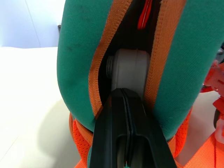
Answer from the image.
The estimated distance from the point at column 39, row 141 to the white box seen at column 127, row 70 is 20.6 centimetres.
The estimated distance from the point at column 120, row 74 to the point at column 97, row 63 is 1.6 centimetres.
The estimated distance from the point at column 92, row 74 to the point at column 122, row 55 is 2.2 centimetres.
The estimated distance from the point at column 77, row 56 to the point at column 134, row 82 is 3.6 centimetres.
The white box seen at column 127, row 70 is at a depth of 8.2 centimetres.
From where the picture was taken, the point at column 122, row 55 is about 8.2 centimetres away.
